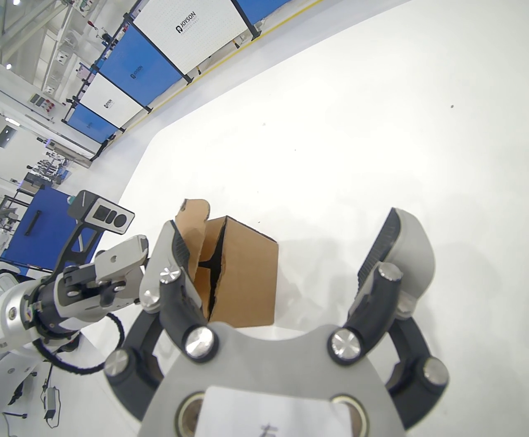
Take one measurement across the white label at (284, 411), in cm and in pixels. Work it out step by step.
Real size ≈ 3.4 cm
Edge pixels: (200, 411), (348, 411)
Size in the image = 348 - 200 = 148 px
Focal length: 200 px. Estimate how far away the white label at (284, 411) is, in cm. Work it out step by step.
Distance = focal length · real size / size in the image = 200 · 3.4 / 148 = 4.6 cm
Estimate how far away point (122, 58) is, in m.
3.123
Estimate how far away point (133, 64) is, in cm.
323.5
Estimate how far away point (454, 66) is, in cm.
20.4
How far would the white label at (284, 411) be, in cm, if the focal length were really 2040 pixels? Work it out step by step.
Distance = focal length · real size / size in the image = 2040 · 3.4 / 148 = 46.9 cm
